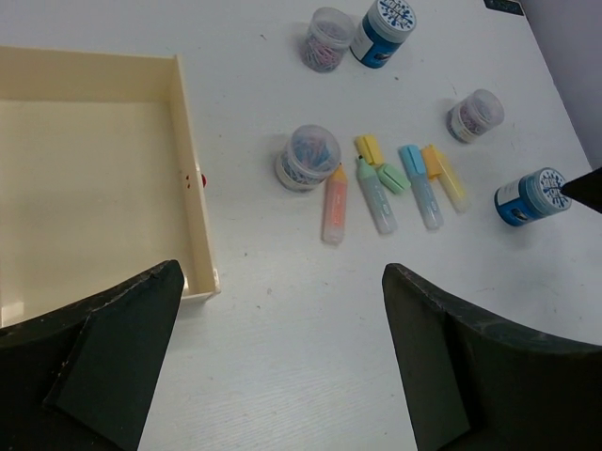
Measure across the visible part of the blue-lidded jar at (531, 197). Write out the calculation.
Physical size ≈ 6.1 cm
Edges: (524, 177), (539, 218)
Size in pixels = √((539 - 524)² + (218 - 177)²) = 44 px
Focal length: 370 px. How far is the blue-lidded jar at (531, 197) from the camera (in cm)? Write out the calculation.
Distance from the camera = focal length × physical size / size in pixels = 370 × 6.1 / 44 = 51.3 cm
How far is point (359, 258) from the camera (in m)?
0.433
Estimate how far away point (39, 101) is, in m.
0.354
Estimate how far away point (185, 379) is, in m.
0.331
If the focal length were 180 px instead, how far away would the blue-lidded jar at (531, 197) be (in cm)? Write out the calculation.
Distance from the camera = focal length × physical size / size in pixels = 180 × 6.1 / 44 = 25.0 cm
